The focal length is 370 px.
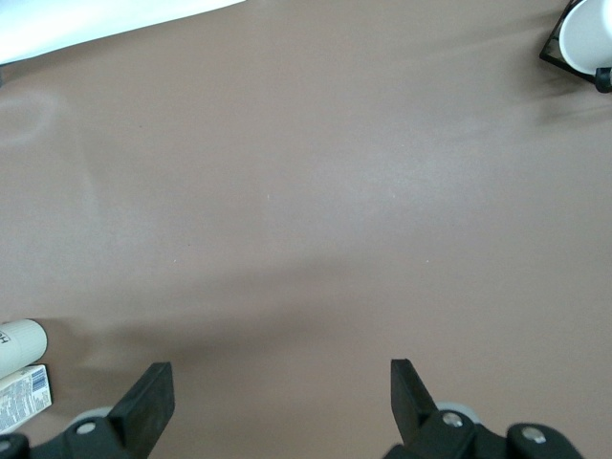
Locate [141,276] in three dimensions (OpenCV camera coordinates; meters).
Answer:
(-0.277, 0.076, 0.609)

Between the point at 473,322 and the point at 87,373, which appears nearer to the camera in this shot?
the point at 473,322

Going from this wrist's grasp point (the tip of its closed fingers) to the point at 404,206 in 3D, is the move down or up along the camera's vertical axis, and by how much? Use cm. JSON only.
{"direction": "up", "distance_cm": 9.7}

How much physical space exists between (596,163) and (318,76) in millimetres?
422

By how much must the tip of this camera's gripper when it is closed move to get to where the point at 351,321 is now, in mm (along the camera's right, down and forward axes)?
(78, 82, 413)

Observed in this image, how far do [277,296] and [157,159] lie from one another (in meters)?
0.294

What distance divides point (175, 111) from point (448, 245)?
473 millimetres

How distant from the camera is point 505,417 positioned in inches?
22.02

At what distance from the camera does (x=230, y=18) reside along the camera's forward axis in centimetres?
56.9

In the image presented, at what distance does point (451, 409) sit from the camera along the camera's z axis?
0.109m

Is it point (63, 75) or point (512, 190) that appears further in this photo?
point (63, 75)

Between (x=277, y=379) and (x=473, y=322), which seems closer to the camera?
(x=473, y=322)

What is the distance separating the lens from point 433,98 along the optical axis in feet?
1.784

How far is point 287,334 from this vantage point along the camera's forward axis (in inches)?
23.18

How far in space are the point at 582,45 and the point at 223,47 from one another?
48.4cm

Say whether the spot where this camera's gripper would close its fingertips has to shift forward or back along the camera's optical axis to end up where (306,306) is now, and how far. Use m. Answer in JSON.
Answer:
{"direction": "forward", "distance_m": 0.419}

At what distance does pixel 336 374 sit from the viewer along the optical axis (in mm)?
584

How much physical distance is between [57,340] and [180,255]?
270 millimetres

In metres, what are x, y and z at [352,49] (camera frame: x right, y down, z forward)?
(0.066, -0.273, 0.552)

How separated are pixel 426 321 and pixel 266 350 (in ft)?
0.836

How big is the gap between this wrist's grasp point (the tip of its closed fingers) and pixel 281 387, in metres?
0.474

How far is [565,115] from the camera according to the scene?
1.724 ft

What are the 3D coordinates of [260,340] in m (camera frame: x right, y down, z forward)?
(-0.077, 0.177, 0.594)

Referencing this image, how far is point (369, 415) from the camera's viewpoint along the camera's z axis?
0.582 meters

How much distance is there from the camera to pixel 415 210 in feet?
1.826
